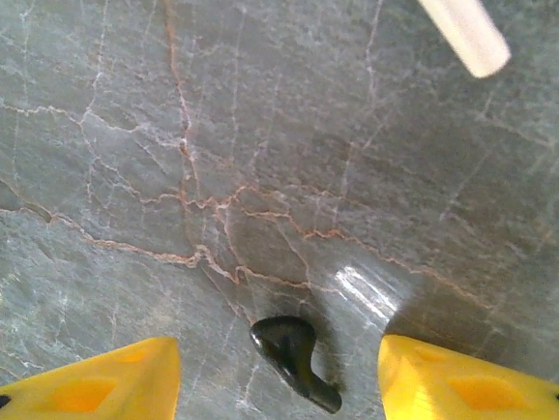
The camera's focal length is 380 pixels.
Q1. What is the depth value of point (373, 306)?
A1. 8.8 centimeters

Q2. Say the depth of point (273, 173).
A2. 8.4 centimeters

Q3. What is the direct line distance between point (373, 306) and point (273, 173)?
A3. 3.8 centimeters

Q4. what is distance of point (358, 403) to the camera
A4. 10.1 centimeters

Q5. Tell me the distance between the camera and point (491, 225).
A5. 7.2 centimeters

Q6. How far away from the viewer does point (426, 312) sit?
A6. 8.3 centimeters

Q7. Give me the depth of point (117, 149).
A7. 9.7 centimeters

